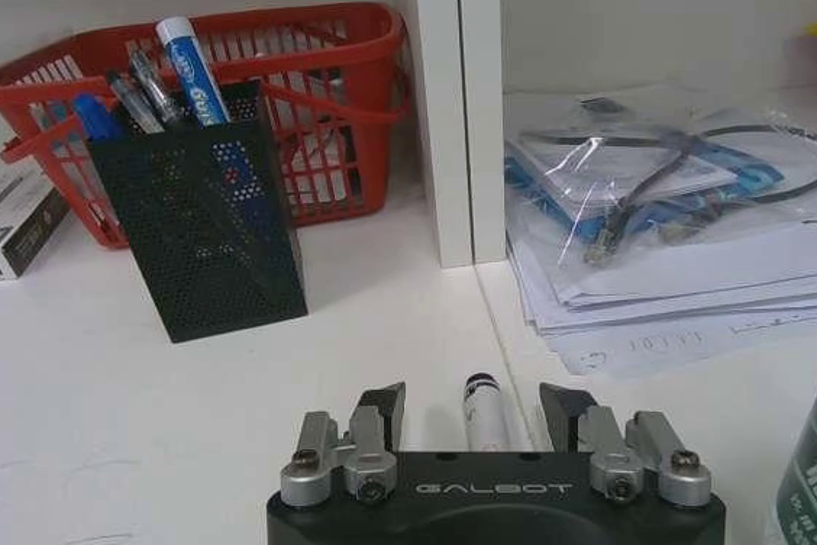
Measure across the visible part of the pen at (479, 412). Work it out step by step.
True size: about 1.7 cm
Endpoints: (463, 415), (505, 410)
Size in pixels = sqrt((505 - 463)^2 + (415 - 410)^2) = 42 px
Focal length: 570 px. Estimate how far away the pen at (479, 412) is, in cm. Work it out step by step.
Depth = focal length * true size / size in pixels = 570 * 1.7 / 42 = 23.1 cm
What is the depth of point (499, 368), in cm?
26.3
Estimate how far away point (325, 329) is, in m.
0.297
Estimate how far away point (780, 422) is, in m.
0.226
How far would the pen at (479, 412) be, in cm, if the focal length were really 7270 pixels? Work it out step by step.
Depth = focal length * true size / size in pixels = 7270 * 1.7 / 42 = 294.3 cm
